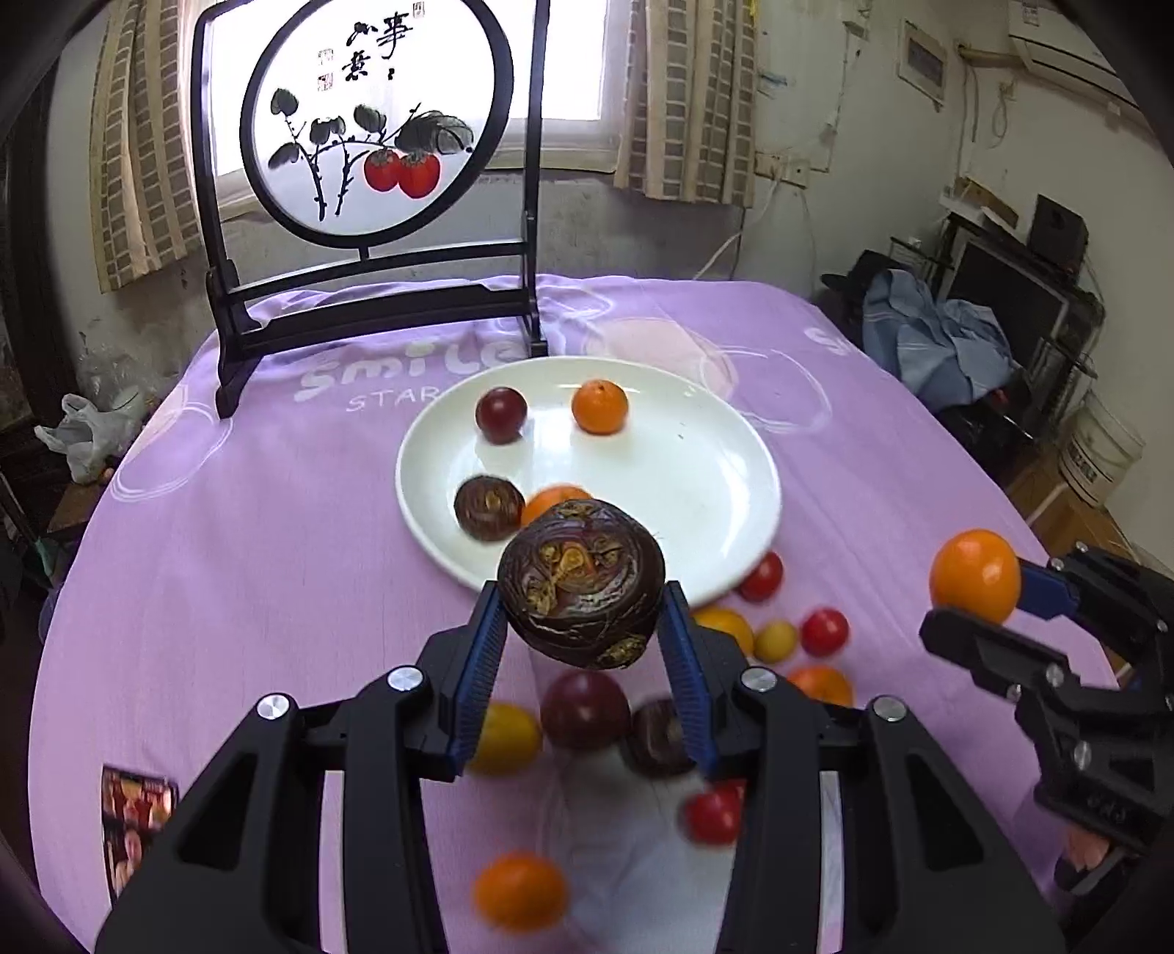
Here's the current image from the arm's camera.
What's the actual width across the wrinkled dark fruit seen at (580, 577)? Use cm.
4.2 cm.
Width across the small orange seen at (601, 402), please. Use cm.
4.4 cm.
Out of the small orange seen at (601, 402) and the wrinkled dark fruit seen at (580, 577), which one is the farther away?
The small orange.
